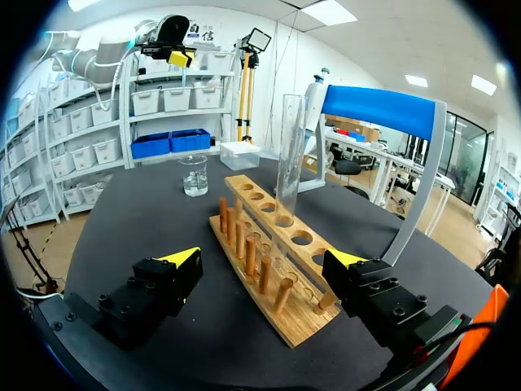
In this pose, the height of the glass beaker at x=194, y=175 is 8 cm.
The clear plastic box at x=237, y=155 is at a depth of 53 cm.
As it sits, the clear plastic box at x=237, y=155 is 7 cm tall.
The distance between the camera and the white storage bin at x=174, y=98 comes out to 128 cm.
